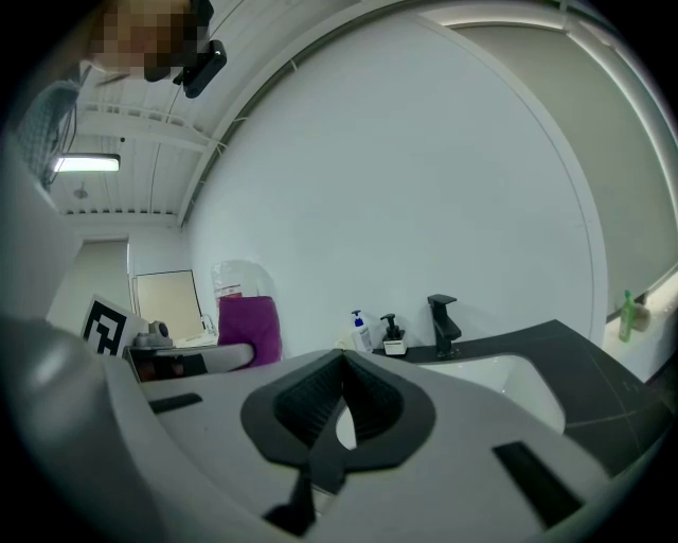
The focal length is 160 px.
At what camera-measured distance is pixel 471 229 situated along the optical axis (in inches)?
16.06

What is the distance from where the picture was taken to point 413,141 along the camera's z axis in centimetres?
46.0

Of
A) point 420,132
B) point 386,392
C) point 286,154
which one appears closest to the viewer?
point 386,392

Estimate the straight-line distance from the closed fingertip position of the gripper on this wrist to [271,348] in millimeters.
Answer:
102

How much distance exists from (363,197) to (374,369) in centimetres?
60.6

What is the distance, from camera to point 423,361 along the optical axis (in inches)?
17.10

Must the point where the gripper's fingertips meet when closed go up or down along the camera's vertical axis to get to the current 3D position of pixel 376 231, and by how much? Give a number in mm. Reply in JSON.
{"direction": "up", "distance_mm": 196}

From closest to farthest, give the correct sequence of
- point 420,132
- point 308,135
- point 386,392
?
point 386,392, point 420,132, point 308,135

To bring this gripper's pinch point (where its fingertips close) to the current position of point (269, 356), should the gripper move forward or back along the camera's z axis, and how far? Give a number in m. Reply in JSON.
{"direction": "forward", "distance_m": 0.057}

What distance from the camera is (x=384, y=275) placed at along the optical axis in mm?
565

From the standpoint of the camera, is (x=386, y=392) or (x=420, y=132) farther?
(x=420, y=132)

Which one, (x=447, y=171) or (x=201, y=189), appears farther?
(x=201, y=189)

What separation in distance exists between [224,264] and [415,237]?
0.97 m

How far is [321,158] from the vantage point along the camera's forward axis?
25.89 inches

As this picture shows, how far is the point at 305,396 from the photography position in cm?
6.6

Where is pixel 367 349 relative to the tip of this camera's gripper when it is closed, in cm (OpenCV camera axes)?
(10.4, 23.6, 44.5)

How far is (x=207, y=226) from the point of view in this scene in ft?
4.78

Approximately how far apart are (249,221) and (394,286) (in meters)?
0.99

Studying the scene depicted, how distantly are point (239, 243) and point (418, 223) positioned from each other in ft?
3.73

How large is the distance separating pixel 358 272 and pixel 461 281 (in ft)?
1.18

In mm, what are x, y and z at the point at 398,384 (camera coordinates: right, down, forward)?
(26, 51, 61)

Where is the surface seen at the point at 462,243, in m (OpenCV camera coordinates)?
(0.382, -0.087, 0.428)

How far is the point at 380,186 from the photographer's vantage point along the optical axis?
21.31 inches

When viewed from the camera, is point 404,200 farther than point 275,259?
No

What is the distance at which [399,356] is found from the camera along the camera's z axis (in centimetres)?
49.6

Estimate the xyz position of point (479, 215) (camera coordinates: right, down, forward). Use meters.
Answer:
(0.431, -0.172, 0.391)

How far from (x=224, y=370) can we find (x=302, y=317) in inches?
26.61
